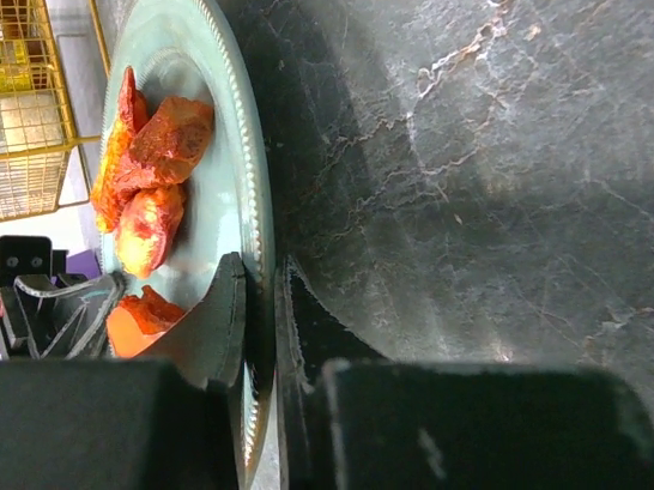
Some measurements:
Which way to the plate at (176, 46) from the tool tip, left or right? Left, I think.
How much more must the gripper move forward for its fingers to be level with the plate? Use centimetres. About 9.6 cm along the axis.
